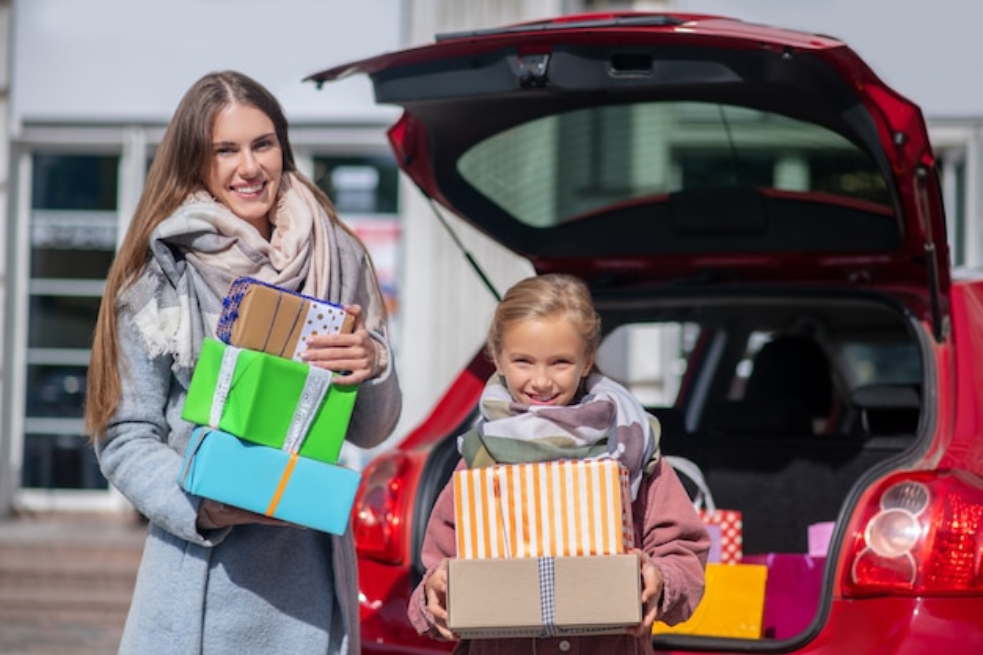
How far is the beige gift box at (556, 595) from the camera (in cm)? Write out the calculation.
Edges: (447, 600), (640, 594)
Actual span ~ 29.9 cm
Apparent span = sqrt((640 - 447)**2 + (600 - 594)**2) = 193 px
Focal length ~ 3160 px
Depth = focal length * actual span / apparent span = 3160 * 29.9 / 193 = 489.6 cm
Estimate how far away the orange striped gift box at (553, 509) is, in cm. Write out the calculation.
Edges: (454, 513), (629, 506)
Actual span ~ 27.4 cm
Apparent span = sqrt((629 - 454)**2 + (513 - 506)**2) = 175 px
Depth = focal length * actual span / apparent span = 3160 * 27.4 / 175 = 494.8 cm
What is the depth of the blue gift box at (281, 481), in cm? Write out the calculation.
Edges: (185, 454), (354, 505)
Actual span ~ 28.2 cm
Apparent span = sqrt((354 - 185)**2 + (505 - 454)**2) = 177 px
Depth = focal length * actual span / apparent span = 3160 * 28.2 / 177 = 503.5 cm
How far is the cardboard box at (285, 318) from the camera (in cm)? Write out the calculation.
Edges: (228, 292), (353, 331)
Actual span ~ 20.9 cm
Apparent span = sqrt((353 - 228)**2 + (331 - 292)**2) = 131 px
Depth = focal length * actual span / apparent span = 3160 * 20.9 / 131 = 504.2 cm
